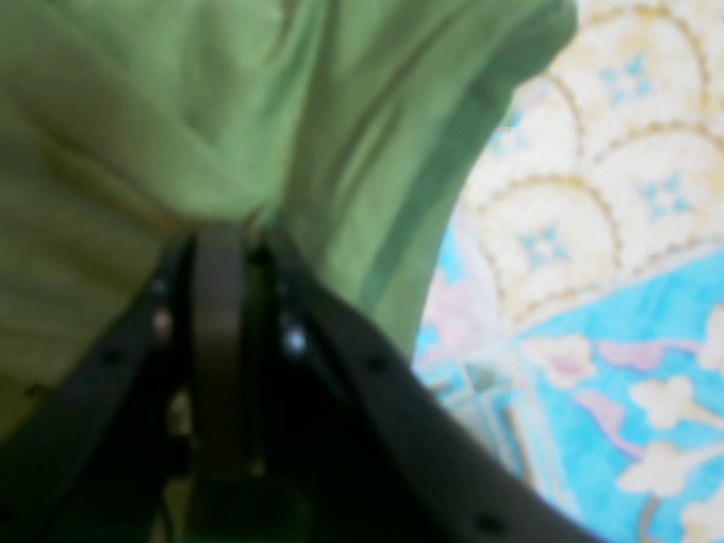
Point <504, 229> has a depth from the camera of 6.0 inches.
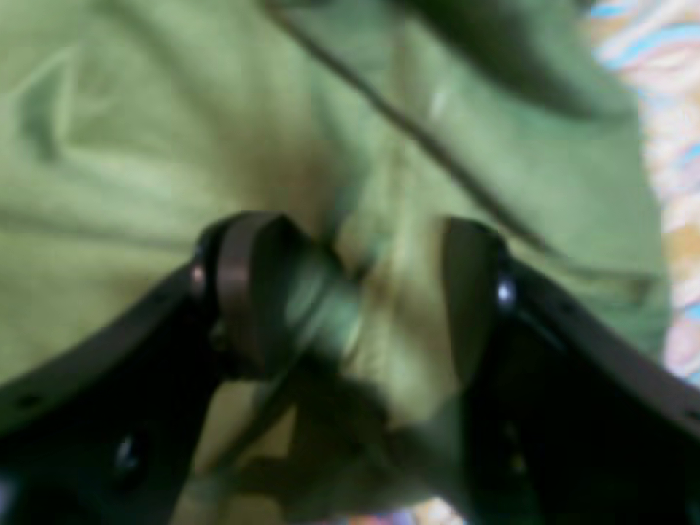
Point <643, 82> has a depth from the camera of 4.8 inches.
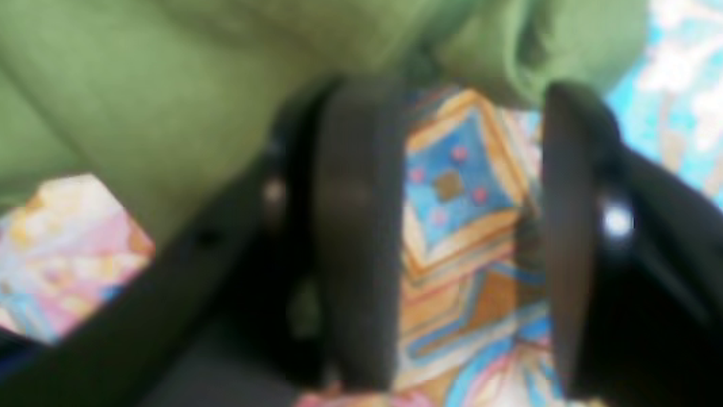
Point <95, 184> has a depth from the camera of 8.7 inches.
